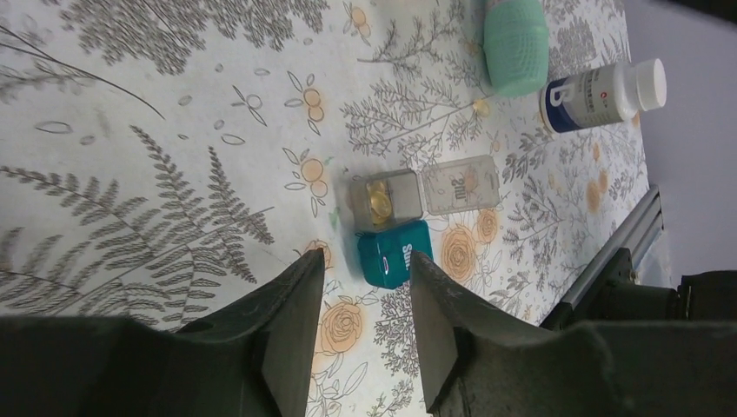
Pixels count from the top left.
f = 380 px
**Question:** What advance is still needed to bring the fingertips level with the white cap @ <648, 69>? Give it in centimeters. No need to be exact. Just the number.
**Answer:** 19

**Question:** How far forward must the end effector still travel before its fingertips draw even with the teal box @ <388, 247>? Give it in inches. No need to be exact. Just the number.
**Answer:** 1

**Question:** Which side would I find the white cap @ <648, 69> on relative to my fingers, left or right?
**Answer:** right

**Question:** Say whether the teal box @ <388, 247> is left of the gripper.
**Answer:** no

